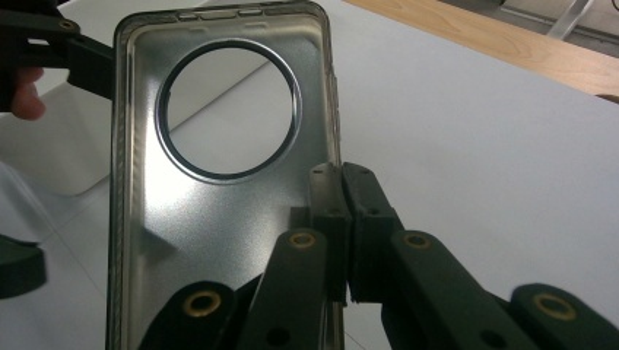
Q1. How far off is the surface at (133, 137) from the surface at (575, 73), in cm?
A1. 41.4 centimetres

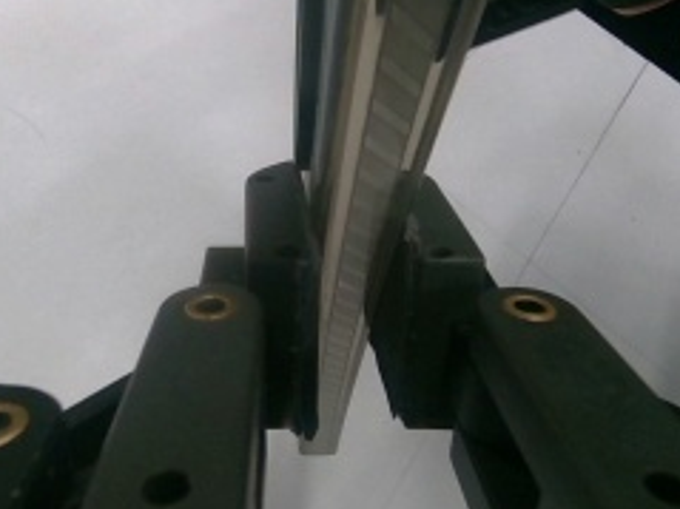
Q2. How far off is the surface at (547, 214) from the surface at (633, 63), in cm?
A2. 19.0 centimetres

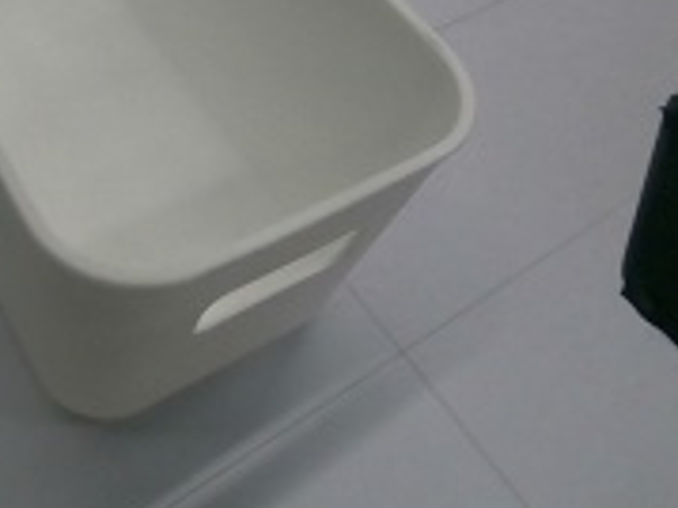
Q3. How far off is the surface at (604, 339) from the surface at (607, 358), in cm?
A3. 0.6 centimetres

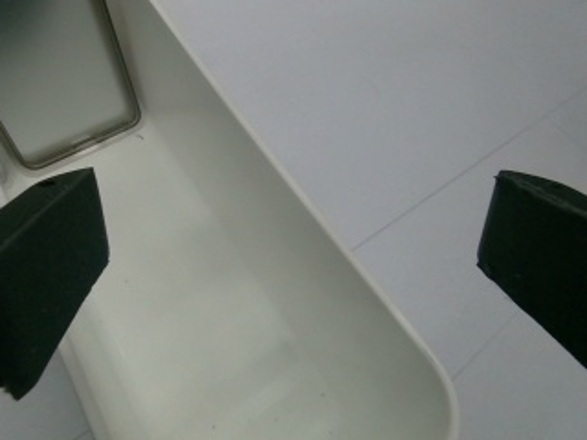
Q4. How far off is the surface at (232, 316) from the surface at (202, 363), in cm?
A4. 2.9 centimetres

